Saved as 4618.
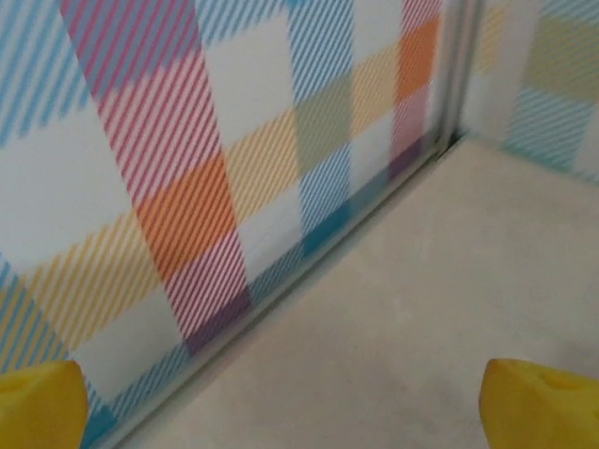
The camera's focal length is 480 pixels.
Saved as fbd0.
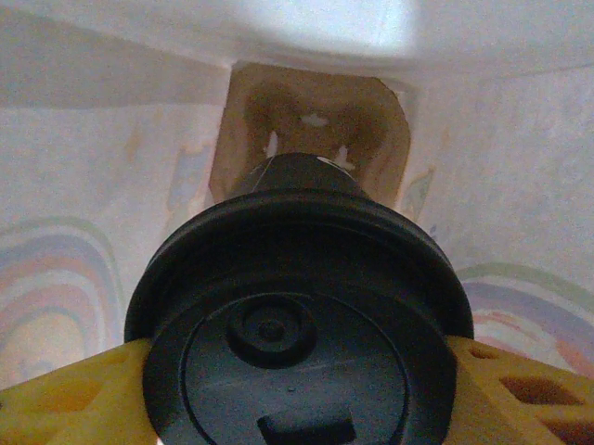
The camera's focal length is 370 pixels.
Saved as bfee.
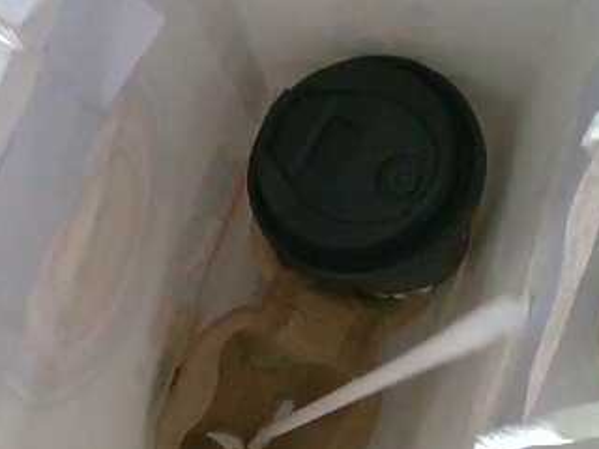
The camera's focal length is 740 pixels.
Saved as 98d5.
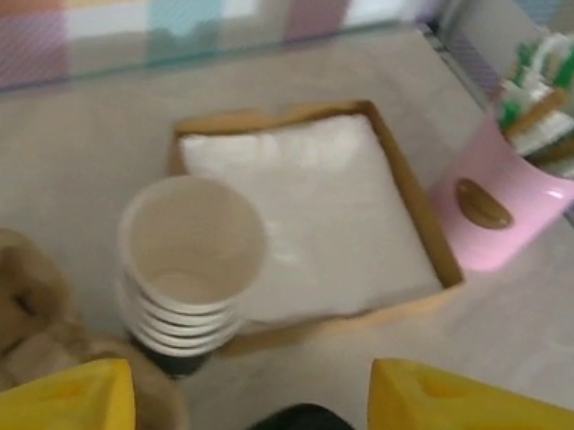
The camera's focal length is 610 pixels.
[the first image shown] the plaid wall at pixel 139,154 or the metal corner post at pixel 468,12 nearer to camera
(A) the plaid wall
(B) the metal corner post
(A)
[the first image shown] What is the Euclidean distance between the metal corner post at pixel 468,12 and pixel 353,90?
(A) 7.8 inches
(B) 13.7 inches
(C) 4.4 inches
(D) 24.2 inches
(A)
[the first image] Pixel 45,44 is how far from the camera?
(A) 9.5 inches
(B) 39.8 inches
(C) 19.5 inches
(A)
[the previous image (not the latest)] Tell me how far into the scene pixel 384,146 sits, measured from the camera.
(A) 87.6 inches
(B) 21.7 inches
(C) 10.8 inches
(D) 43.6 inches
(C)
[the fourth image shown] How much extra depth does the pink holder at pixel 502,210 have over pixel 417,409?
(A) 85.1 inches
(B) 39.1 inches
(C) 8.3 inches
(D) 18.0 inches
(D)
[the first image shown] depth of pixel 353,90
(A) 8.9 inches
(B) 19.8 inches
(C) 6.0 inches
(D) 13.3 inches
(B)
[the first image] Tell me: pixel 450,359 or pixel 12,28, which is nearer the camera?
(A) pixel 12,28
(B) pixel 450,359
(A)
